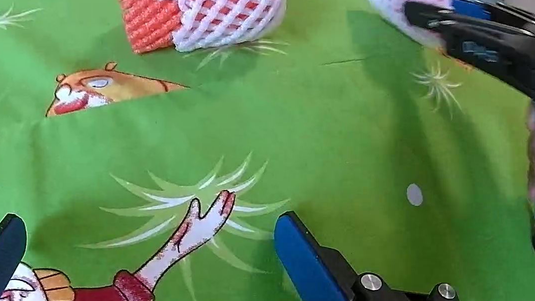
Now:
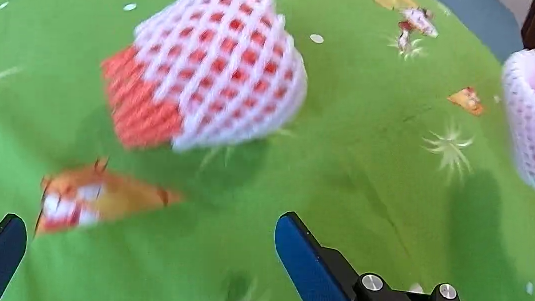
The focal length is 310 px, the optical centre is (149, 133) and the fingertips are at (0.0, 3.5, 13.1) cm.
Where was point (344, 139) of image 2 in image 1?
[331, 59]
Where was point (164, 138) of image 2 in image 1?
[167, 32]
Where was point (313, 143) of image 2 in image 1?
[301, 58]
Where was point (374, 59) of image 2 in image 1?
[360, 11]
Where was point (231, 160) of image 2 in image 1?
[225, 63]
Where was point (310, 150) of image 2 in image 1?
[299, 63]
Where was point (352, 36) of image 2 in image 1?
out of view
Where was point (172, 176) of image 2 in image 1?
[173, 71]
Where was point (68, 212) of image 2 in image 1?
[78, 97]
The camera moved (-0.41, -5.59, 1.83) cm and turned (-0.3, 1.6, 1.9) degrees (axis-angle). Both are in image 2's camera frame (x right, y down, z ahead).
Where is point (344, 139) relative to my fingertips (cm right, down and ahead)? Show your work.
Same point in image 1: (331, 59)
Lens distortion: too large to triangulate
Estimated depth ≈ 15.4 cm
Right of the camera ≈ 11.3 cm
Down from the camera ≈ 0.3 cm
Offset = (right, down, depth) - fingertips = (11.3, 0.3, 15.4) - (0.0, 3.5, 13.1) = (11.3, -3.2, 2.3) cm
Between the fingers? no
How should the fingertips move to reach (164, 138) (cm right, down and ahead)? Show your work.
Same point in image 1: (167, 32)
Lens distortion: small
Corrected for the turn = (167, 32) rotated by (0.3, -1.6, -1.9) degrees = (155, 30)
Disparity in y = 30 - 138 = -108 px
Pixels from centre = 30 - 133 = -103 px
Depth = (focal length · move down - pixels from centre · move ahead) / disparity = (310 · (-5.59) - (-103) · 1.83) / (-108) = (-1732.9 - (-188.49)) / (-108) = -1544.41 / (-108) = 14.3 cm
Right of the camera = (x - centre x) · depth / focal length = (164 - 149) · 14.3 / 310 = 0.7 cm
Down from the camera = (y - centre y) · depth / focal length = (138 - 133) · 14.3 / 310 = 0.2 cm
Offset = (right, down, depth) - fingertips = (0.7, 0.2, 14.3) - (0.0, 3.5, 13.1) = (0.7, -3.3, 1.2) cm
Between the fingers? no
